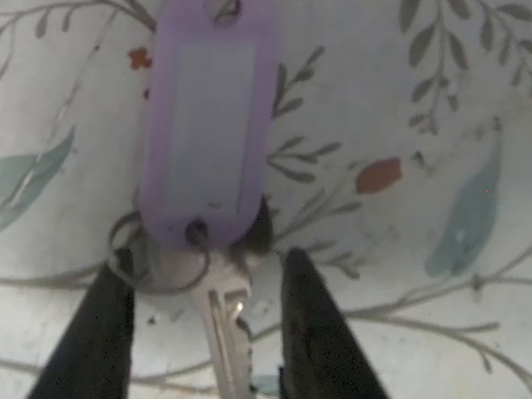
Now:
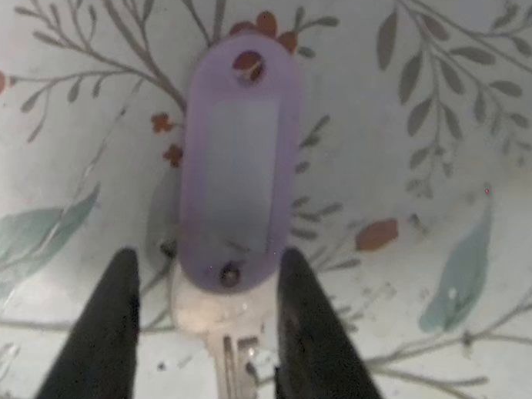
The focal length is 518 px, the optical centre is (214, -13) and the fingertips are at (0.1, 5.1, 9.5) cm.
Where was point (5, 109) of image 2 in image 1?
out of view
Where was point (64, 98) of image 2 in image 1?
[31, 33]
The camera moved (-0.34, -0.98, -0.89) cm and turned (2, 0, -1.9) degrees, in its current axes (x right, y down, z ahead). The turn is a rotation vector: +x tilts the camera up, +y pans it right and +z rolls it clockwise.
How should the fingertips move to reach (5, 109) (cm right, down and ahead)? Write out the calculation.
Same point in image 1: out of view, so can't triangulate
Estimated depth ≈ 9.4 cm
Right of the camera = (x - centre x) × depth / focal length = (5 - 214) × 9.4 / 518 = -3.8 cm
Down from the camera = (y - centre y) × depth / focal length = (109 - (-13)) × 9.4 / 518 = 2.2 cm
Offset = (right, down, depth) - fingertips = (-3.8, 2.2, 9.4) - (0.1, 5.1, 9.5) = (-3.9, -2.9, -0.1) cm
Would the fingertips close on that exact spot? no
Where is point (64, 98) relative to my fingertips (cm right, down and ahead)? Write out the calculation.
Same point in image 1: (31, 33)
Lens distortion: small, but non-square pixels can throw off triangulation
Estimated depth ≈ 9.5 cm
Right of the camera = (x - centre x) × depth / focal length = (64 - 214) × 9.5 / 518 = -2.8 cm
Down from the camera = (y - centre y) × depth / focal length = (98 - (-13)) × 9.5 / 518 = 2.0 cm
Offset = (right, down, depth) - fingertips = (-2.8, 2.0, 9.5) - (0.1, 5.1, 9.5) = (-2.9, -3.1, 0.0) cm
Would the fingertips close on that exact spot? no
